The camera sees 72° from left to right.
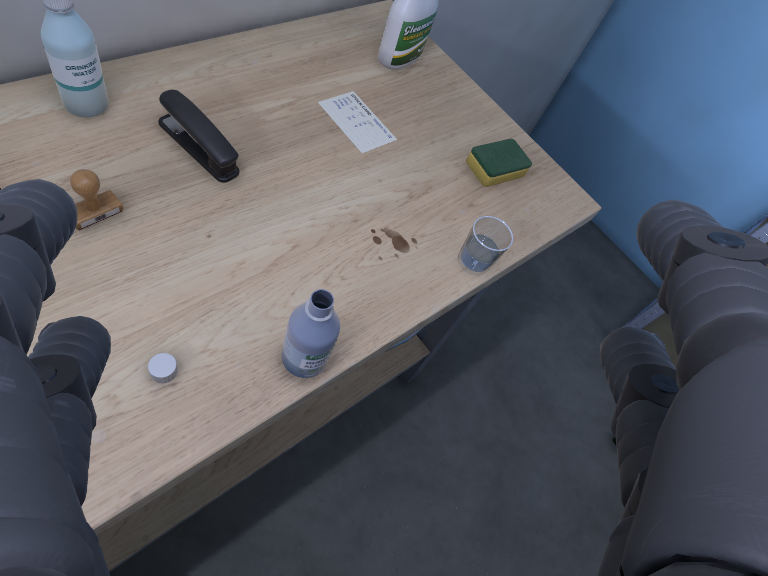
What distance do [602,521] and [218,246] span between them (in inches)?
56.38

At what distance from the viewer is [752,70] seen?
157.3cm

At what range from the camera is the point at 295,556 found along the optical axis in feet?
4.357

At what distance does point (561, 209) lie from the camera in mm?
911

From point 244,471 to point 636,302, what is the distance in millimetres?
1597

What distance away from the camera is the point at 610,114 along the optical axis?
1968 millimetres

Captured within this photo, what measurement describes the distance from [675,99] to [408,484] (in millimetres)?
1511

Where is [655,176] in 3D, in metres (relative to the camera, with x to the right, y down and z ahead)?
(0.990, -0.406, 1.938)

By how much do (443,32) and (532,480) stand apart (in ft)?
4.171

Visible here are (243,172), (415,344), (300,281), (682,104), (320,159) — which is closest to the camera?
(300,281)

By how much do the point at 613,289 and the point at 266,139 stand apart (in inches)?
65.02

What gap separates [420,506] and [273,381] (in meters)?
0.993

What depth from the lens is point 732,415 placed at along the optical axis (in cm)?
6.0

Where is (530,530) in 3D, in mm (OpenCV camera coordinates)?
(415, 687, 1505)

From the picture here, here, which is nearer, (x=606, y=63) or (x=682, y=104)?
(x=682, y=104)

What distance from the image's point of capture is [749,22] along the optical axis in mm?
1528

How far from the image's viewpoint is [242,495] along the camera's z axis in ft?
4.491

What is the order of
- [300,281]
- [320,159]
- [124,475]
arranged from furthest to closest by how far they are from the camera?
[320,159], [300,281], [124,475]

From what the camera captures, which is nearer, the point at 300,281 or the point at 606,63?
the point at 300,281

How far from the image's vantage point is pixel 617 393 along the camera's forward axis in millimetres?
133

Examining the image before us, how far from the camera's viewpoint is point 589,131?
206.3cm

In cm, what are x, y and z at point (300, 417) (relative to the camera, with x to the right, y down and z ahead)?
(-19.8, 30.7, 126.0)

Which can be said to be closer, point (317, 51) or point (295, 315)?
point (295, 315)
